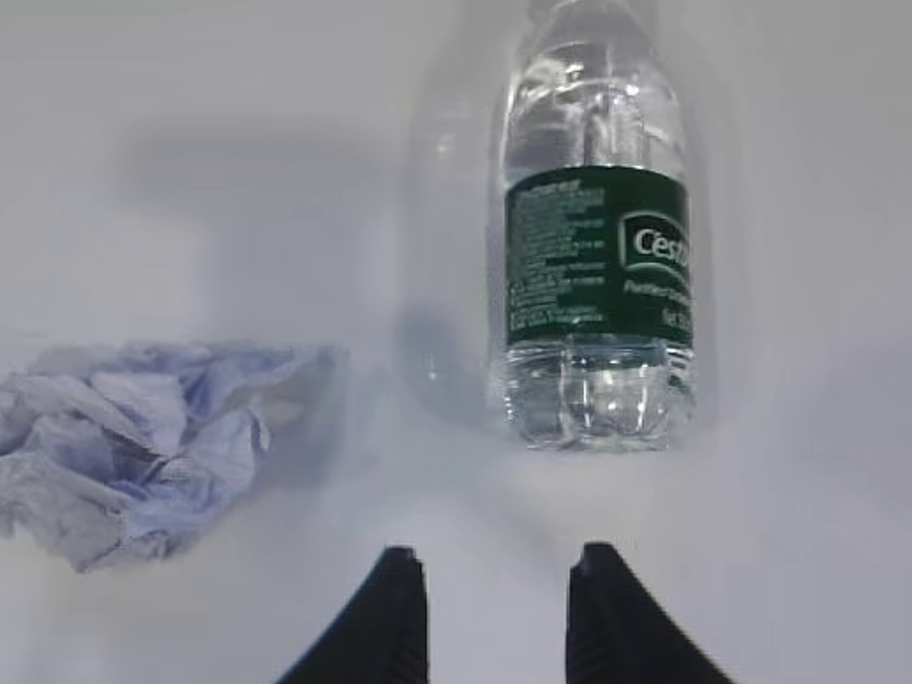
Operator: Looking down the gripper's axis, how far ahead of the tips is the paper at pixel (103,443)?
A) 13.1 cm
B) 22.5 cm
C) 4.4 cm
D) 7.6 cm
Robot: A
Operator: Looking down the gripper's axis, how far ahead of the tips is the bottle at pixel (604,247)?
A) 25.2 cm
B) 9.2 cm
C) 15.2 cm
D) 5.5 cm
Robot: C
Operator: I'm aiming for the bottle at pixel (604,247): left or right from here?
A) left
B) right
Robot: B
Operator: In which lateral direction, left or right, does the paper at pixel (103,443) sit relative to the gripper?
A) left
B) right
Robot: A
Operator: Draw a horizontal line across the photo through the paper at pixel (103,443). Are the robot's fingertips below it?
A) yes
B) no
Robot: A
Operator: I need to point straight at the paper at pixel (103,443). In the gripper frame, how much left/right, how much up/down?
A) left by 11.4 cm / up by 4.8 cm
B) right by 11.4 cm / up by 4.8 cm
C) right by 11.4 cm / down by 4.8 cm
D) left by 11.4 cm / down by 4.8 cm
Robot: D
